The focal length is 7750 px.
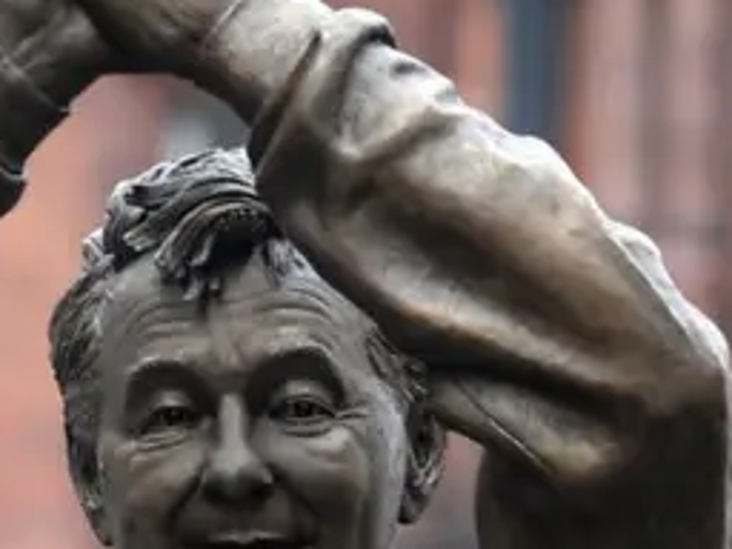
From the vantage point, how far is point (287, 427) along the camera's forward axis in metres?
5.82

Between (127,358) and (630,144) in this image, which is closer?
(127,358)

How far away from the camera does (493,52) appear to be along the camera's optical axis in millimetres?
31418

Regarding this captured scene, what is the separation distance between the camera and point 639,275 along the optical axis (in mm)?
5607

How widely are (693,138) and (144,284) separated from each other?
2527 cm

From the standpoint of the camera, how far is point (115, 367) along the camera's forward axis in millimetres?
5860

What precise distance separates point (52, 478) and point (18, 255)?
39.9 inches

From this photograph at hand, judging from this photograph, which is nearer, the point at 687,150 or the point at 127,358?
the point at 127,358

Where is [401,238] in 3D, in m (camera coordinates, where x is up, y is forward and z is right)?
(0.03, 5.61, 0.03)

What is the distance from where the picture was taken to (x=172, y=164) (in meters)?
5.96

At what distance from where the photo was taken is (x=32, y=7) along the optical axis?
5.67 m

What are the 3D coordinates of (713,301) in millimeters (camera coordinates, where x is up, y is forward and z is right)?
(-107, 30557, 1371)

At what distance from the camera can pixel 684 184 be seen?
3092 centimetres

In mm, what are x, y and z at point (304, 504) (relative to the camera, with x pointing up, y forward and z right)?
(-172, 5791, -46)

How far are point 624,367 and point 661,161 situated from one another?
2535 centimetres

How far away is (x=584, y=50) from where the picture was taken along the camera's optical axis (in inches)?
1229

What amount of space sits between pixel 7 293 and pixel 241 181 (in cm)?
2690

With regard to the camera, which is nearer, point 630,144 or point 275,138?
point 275,138

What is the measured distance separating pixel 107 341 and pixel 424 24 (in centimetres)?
2548

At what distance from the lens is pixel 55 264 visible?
32218 millimetres

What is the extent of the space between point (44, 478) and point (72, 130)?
4.90 feet
